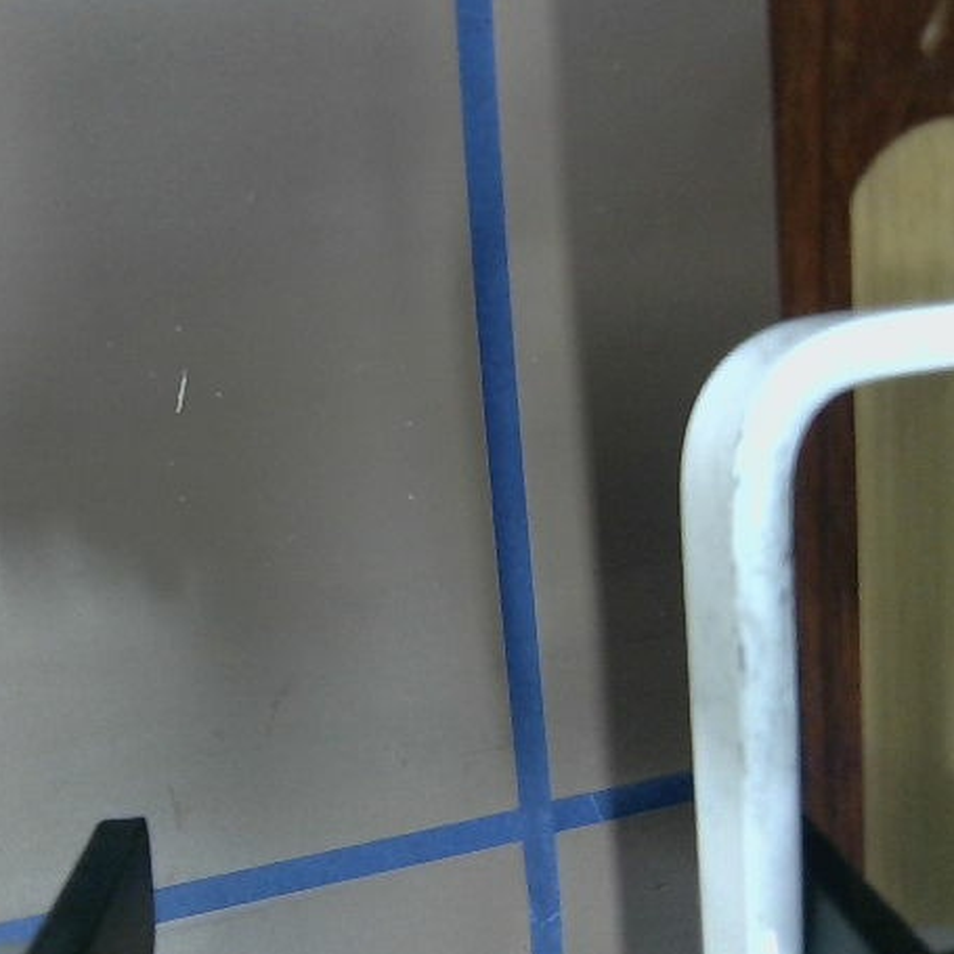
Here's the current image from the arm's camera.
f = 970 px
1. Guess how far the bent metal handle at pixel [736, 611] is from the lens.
about 12.9 centimetres
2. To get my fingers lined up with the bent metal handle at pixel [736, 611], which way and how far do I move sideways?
right by 3.7 centimetres
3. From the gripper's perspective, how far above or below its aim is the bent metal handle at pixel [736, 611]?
up by 4.4 centimetres
